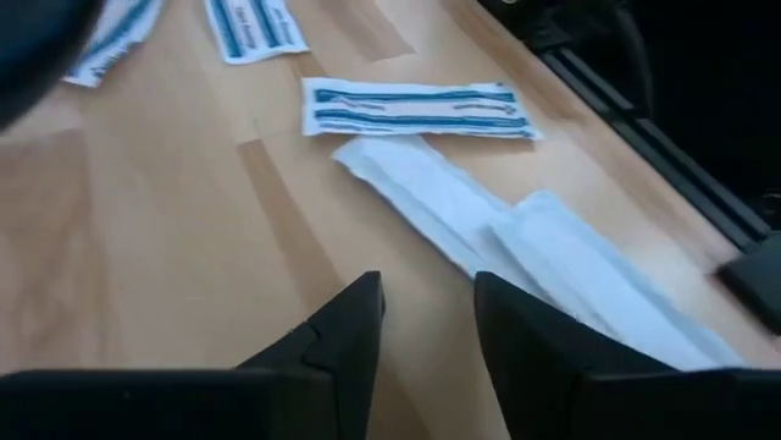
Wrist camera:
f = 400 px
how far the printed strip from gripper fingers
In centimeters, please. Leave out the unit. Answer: 7.7
